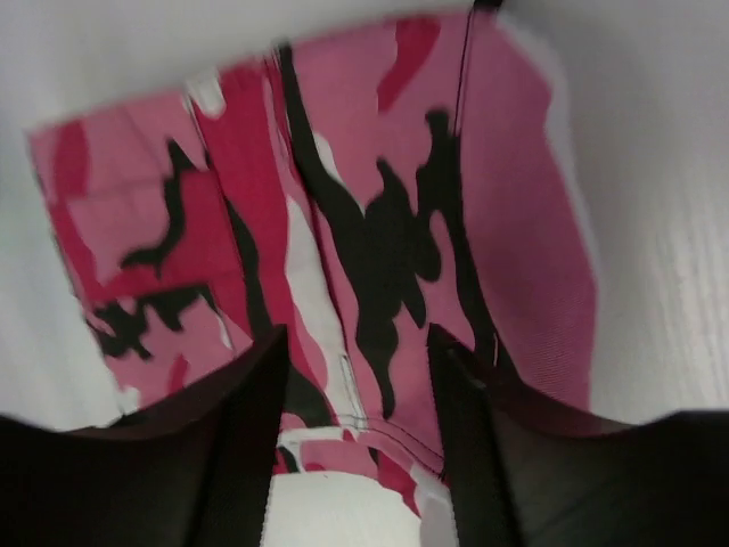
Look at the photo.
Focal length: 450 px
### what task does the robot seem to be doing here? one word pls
Folding

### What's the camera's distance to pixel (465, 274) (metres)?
0.208 m.

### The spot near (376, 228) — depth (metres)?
0.220 m.

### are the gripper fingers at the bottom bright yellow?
No, they're black.

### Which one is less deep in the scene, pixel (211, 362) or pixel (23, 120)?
Pixel (211, 362).

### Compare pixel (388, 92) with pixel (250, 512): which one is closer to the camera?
Pixel (250, 512).

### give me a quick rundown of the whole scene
A piece of camouflage-patterned fabric in pink, red, black and white lies on a pale, plain surface. It has visible seams and looks like a garment. Two dark gripper fingers reach in from the bottom of the view, and the image is a bit blurry.

